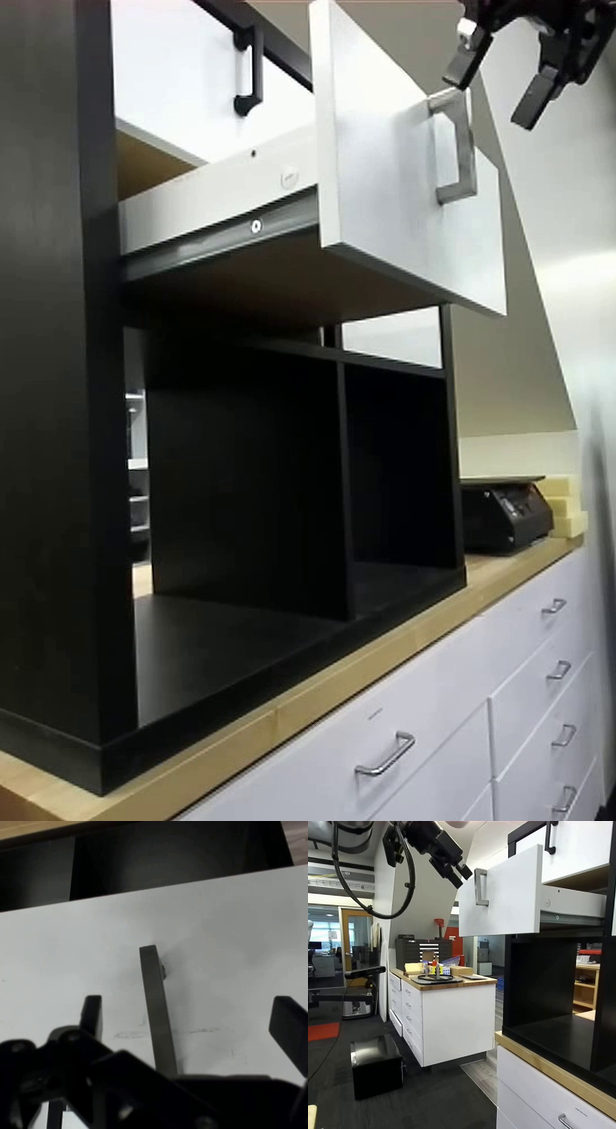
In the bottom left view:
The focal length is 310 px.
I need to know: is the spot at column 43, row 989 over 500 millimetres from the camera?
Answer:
no
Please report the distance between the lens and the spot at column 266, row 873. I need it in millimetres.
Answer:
about 257 millimetres
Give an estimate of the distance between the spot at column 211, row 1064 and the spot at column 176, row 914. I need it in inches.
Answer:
about 5 inches
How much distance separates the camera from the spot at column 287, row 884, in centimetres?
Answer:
about 25 centimetres
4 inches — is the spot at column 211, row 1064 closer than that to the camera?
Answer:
no
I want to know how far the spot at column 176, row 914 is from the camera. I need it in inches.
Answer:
about 10 inches
